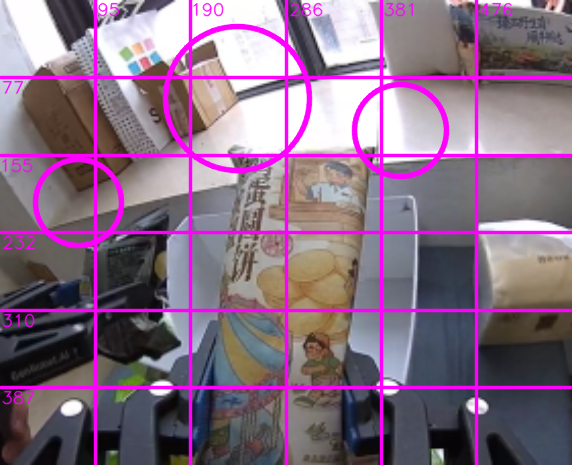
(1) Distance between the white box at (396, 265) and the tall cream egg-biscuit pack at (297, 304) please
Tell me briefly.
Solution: 27.3 cm
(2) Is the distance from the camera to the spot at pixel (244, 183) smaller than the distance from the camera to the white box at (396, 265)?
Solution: yes
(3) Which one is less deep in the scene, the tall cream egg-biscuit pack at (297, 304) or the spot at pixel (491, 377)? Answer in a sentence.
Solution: That's the tall cream egg-biscuit pack at (297, 304).
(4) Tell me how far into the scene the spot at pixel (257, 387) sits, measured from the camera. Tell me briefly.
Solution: Approximately 8.1 cm.
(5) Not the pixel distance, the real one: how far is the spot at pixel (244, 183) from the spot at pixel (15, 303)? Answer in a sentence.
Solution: The distance is about 18.4 cm.
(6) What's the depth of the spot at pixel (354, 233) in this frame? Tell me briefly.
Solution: Roughly 9.9 cm.
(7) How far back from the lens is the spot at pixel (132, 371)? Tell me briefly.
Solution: 36.7 cm.
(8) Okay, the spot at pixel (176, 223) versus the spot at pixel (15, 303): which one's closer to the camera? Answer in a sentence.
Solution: Pretty sure it's the spot at pixel (15, 303).
